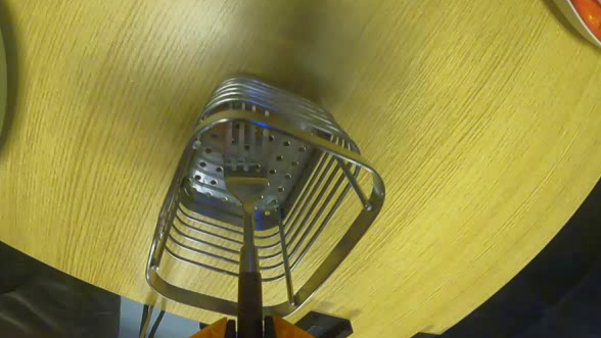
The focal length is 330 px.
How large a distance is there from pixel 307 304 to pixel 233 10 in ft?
0.966

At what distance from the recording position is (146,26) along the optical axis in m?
0.173

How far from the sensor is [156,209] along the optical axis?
233 millimetres

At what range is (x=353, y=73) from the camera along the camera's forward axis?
0.675ft

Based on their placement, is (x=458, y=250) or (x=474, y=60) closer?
(x=474, y=60)

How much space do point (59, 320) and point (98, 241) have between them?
9.93 inches

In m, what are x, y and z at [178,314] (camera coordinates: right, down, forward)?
(-0.121, 0.170, 0.296)

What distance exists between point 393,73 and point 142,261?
0.261 meters

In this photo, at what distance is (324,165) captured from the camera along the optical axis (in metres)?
0.222

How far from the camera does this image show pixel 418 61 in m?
0.206

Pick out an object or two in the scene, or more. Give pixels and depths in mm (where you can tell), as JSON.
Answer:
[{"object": "person", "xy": [0, 322], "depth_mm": 260}, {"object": "fork", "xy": [246, 220]}, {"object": "wire cutlery holder", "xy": [342, 204]}]

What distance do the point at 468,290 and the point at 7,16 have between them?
1.728ft

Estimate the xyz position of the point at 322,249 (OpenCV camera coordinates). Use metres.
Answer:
(0.020, 0.077, 0.273)

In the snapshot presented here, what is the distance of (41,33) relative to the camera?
15.7 centimetres

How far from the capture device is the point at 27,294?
0.333 meters

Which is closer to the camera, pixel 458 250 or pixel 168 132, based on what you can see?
pixel 168 132

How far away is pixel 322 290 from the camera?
29.6 cm

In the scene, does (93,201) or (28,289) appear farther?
(28,289)
